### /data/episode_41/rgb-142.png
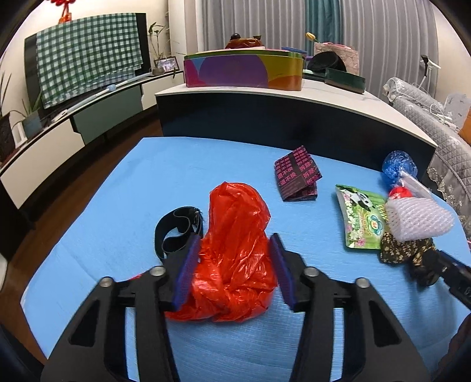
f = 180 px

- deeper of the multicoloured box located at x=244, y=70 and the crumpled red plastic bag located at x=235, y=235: multicoloured box
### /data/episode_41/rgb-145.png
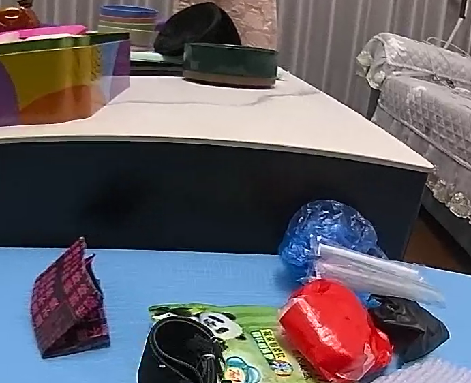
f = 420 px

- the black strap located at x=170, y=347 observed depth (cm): 12.5
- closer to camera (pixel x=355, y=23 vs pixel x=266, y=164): pixel x=266, y=164
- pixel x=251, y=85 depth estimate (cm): 59.6
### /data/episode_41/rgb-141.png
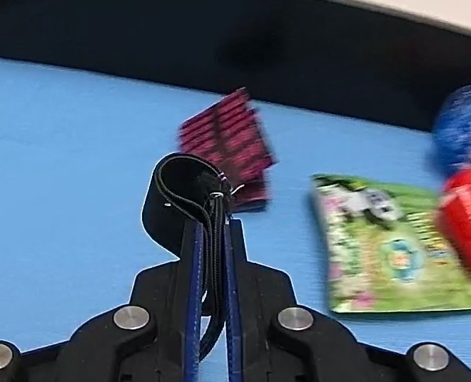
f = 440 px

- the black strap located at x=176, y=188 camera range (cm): 13.2
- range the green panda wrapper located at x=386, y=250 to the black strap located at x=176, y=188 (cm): 13.7
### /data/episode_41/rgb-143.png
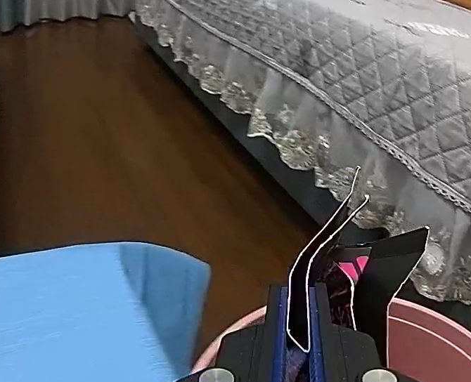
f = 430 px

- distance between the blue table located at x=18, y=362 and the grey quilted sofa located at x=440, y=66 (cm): 49.2
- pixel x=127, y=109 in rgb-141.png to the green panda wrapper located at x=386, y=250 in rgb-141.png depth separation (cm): 9.1
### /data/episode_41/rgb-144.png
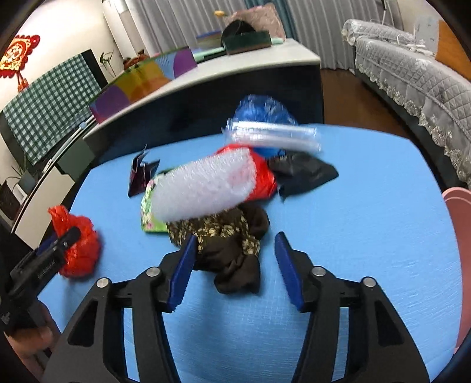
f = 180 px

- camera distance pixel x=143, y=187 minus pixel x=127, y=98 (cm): -4.6
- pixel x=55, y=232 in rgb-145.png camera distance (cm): 32.4
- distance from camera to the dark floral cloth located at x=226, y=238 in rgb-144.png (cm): 11.6
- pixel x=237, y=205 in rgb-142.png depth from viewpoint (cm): 11.0
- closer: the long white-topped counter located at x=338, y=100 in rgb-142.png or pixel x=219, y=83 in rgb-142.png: long white-topped counter located at x=338, y=100 in rgb-142.png
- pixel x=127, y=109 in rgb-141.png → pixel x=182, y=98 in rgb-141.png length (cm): 4.5
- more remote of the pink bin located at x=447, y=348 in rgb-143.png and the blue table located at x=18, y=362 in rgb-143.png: pink bin
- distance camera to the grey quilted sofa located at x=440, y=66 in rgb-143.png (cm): 44.6
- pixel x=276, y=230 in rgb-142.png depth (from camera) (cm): 18.5
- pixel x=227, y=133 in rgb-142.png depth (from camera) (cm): 33.0
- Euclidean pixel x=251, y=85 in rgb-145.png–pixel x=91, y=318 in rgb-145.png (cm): 44.0
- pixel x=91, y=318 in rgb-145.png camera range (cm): 23.7
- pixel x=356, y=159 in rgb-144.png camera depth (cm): 16.8
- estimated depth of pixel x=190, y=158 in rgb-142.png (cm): 29.8
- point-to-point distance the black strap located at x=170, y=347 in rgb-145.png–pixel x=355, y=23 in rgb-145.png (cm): 222.1
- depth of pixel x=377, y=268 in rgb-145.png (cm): 28.1
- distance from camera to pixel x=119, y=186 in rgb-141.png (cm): 25.7
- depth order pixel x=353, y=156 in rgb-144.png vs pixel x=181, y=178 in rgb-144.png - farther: pixel x=353, y=156 in rgb-144.png
